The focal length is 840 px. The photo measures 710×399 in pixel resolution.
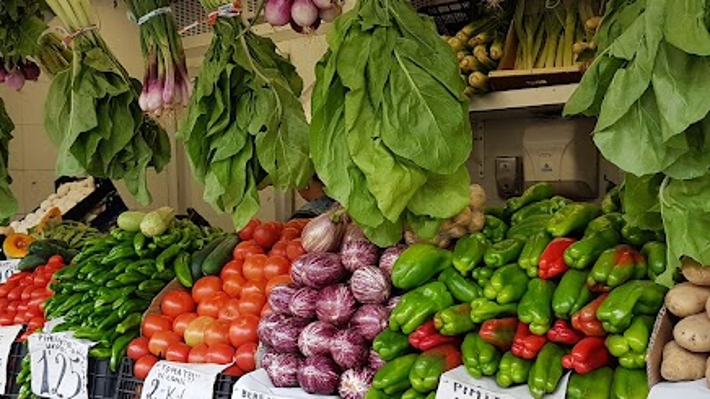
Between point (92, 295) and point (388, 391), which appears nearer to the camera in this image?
point (388, 391)

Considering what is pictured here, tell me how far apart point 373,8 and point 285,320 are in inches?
31.1

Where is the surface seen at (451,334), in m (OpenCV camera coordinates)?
(0.20, 0.28, 1.78)

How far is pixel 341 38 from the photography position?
5.72 feet

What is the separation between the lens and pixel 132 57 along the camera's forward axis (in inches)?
211

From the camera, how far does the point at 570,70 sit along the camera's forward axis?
366 centimetres

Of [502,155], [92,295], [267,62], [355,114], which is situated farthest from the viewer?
[502,155]

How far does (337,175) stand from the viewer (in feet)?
5.60

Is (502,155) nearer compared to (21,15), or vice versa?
(21,15)

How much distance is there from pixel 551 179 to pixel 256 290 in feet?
8.44

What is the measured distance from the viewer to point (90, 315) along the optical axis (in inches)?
101

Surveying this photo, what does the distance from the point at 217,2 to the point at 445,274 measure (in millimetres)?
946

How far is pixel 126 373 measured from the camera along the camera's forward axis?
2.36 metres

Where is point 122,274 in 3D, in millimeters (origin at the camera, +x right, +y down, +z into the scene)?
(-743, 240, 2691)

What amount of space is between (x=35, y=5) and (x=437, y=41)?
1719 millimetres

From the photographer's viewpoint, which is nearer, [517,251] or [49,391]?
[517,251]

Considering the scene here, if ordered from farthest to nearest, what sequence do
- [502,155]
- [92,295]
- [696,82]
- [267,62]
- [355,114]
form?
[502,155] → [92,295] → [267,62] → [355,114] → [696,82]

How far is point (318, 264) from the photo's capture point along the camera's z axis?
6.80ft

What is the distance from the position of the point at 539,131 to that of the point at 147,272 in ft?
8.34

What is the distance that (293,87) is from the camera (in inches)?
89.5

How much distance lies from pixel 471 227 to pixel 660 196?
0.66 metres

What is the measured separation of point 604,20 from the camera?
5.16 ft

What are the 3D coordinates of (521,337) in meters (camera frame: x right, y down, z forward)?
(0.33, 0.27, 1.66)
